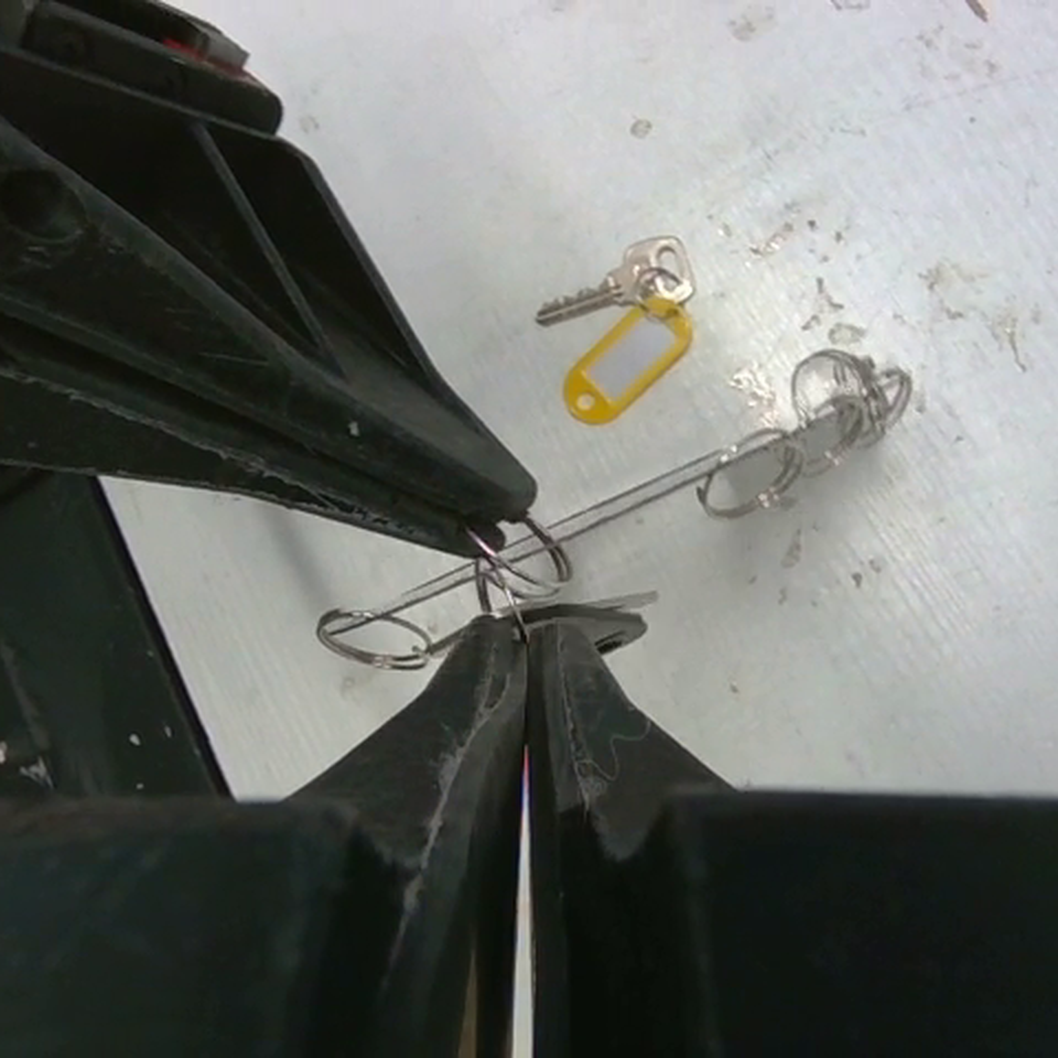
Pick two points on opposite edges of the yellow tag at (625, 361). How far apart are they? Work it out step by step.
Physical span ~ 4.9 cm
Edges: (573, 414), (679, 308)
Span in pixels = sqrt((679 - 573)**2 + (414 - 308)**2) = 150 px
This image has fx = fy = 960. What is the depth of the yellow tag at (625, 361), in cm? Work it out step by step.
Depth = focal length * physical span / span in pixels = 960 * 4.9 / 150 = 31.4 cm
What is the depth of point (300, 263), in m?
0.17
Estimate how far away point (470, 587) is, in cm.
32.3
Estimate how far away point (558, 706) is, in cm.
10.4
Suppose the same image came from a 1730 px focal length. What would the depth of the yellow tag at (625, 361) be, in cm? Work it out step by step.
Depth = focal length * physical span / span in pixels = 1730 * 4.9 / 150 = 56.5 cm
